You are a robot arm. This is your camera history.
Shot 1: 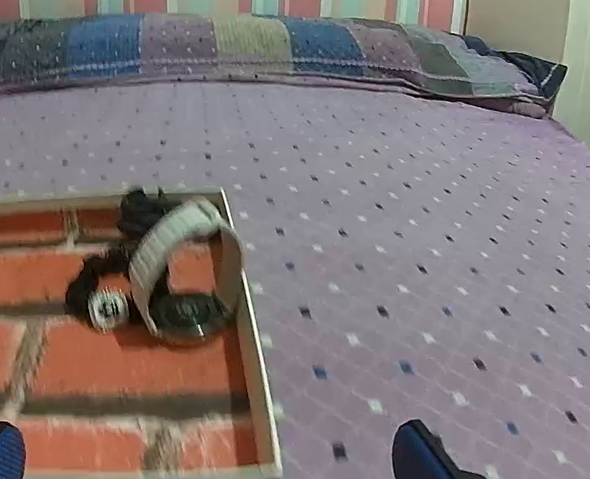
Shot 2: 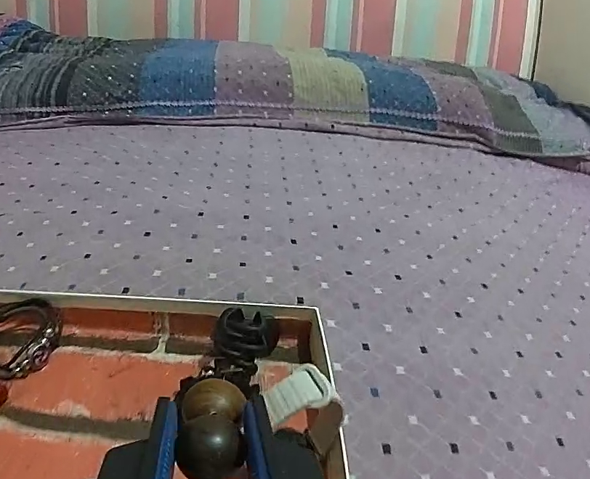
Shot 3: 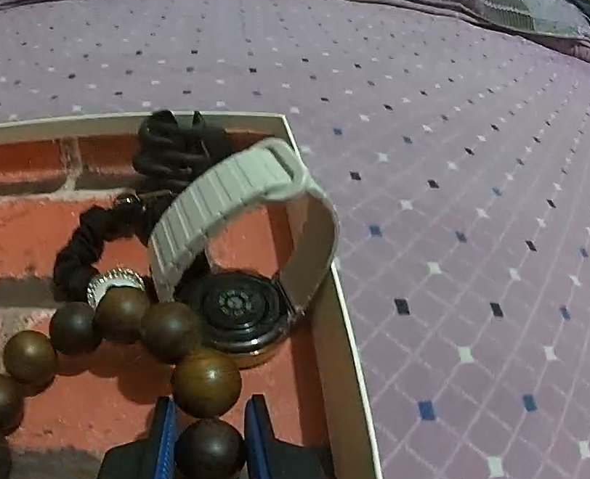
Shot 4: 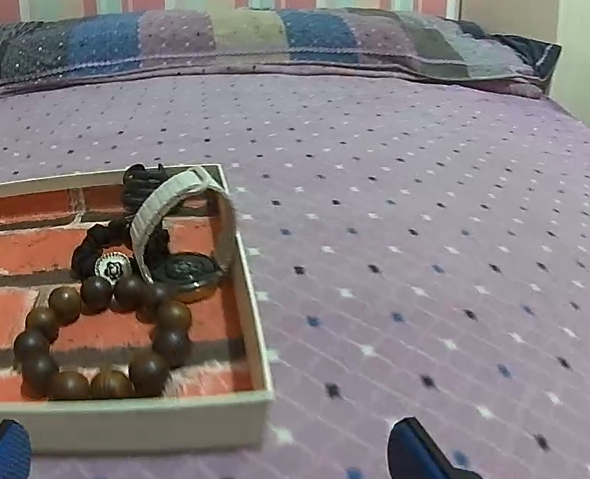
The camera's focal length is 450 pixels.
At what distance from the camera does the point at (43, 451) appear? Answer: The depth is 6 in.
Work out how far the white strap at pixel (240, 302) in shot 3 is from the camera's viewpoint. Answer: About 6 in.
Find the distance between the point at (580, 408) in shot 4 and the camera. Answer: The depth is 8 in.
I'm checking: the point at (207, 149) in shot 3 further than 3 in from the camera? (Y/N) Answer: Y
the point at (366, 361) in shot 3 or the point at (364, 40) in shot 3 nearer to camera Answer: I'd say the point at (366, 361) in shot 3.
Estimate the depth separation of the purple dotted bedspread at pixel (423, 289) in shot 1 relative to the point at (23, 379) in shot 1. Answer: Close to 5 in.
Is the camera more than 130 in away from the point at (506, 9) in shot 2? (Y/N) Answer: N
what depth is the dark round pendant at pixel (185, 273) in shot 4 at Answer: The depth is 10 in.
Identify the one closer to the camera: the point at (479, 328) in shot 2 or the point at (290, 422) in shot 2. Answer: The point at (290, 422) in shot 2 is closer to the camera.
